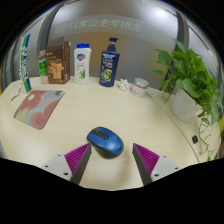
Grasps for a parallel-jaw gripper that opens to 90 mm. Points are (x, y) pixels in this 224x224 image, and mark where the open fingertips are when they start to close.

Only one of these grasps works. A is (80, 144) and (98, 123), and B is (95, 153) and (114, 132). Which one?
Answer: B

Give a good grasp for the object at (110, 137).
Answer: [[95, 154], [117, 133]]

